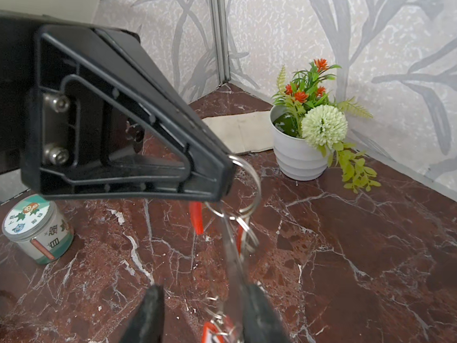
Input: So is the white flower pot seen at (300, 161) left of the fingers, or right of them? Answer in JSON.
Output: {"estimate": "right"}
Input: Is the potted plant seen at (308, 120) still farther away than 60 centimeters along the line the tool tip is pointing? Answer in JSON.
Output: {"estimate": false}
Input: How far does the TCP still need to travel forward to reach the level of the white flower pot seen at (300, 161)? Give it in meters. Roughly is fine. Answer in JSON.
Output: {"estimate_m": 0.36}
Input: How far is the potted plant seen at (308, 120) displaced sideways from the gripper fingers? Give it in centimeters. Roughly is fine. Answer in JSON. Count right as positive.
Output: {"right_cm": 17}
